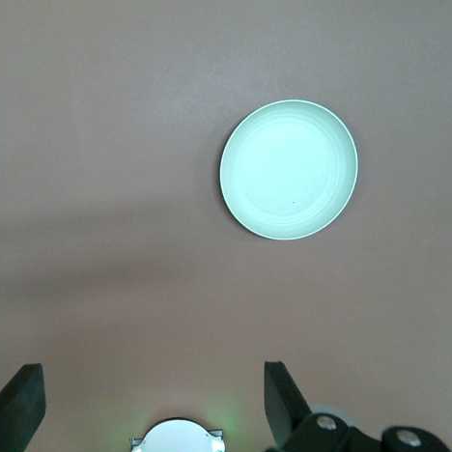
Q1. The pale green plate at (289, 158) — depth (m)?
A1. ~0.614 m

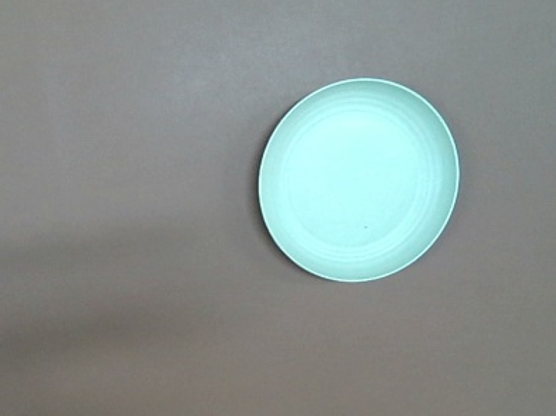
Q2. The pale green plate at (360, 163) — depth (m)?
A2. ~0.618 m

